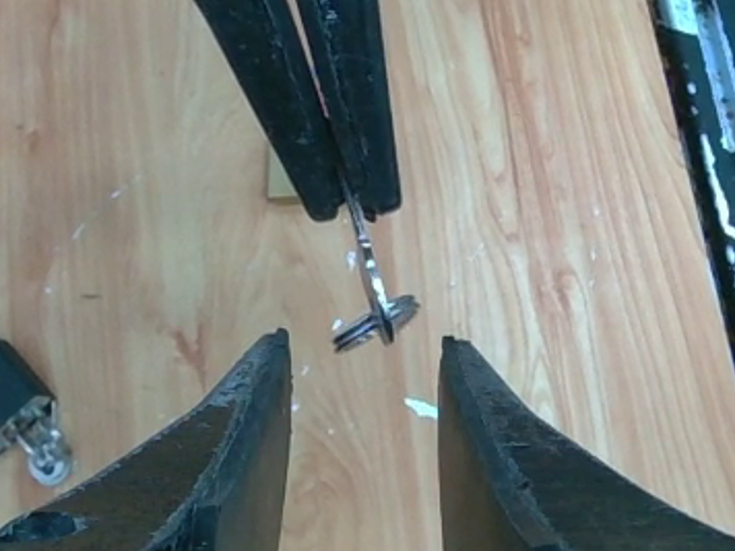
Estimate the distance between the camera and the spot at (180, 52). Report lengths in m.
approx. 0.373 m

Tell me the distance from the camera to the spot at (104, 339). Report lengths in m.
approx. 0.347 m

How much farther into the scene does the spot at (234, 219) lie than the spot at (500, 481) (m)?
approx. 0.268 m

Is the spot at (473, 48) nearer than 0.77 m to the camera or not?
yes

